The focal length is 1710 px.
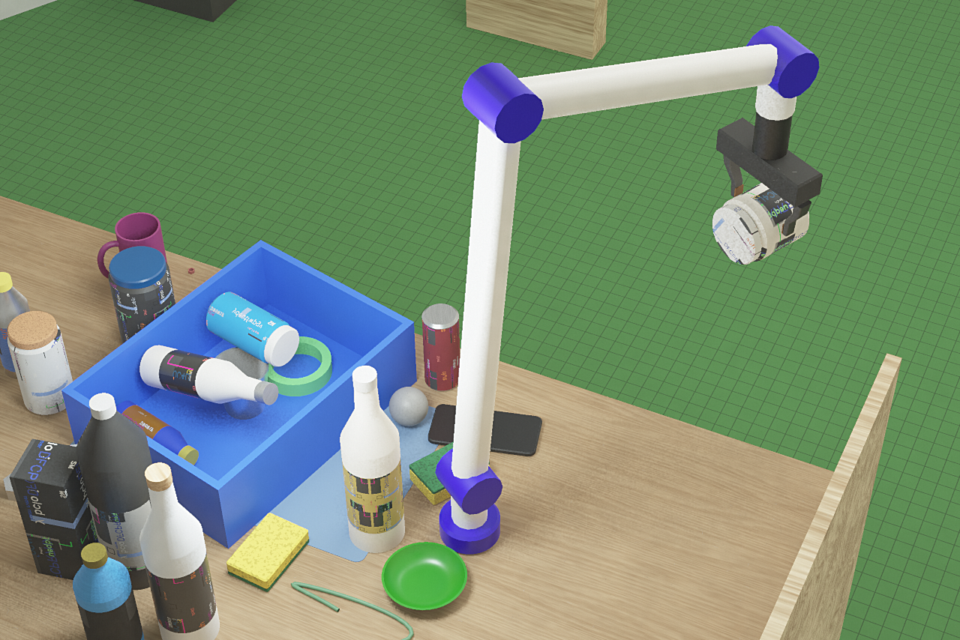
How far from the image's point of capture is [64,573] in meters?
2.257

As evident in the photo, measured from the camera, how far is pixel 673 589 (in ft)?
7.355

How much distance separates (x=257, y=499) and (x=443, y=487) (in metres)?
0.253

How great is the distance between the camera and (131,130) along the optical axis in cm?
424.6

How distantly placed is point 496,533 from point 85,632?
547 mm

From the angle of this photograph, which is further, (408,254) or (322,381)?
(408,254)

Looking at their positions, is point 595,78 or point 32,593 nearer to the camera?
point 595,78

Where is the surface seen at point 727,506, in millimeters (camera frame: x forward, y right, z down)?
(2345, 341, 256)

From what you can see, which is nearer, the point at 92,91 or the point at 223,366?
the point at 223,366

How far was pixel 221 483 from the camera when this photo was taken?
2224mm

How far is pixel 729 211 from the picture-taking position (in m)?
2.204

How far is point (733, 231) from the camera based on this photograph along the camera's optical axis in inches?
87.22

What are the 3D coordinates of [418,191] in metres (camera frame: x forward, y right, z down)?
(4.059, -0.147, -0.306)

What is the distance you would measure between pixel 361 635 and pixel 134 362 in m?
0.545

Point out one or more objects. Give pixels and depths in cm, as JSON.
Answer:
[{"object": "jar", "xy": [252, 329], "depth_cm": 240.6}]

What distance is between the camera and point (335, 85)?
4379 mm

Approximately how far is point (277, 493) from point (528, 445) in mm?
361

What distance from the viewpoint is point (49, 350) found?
2.403 m
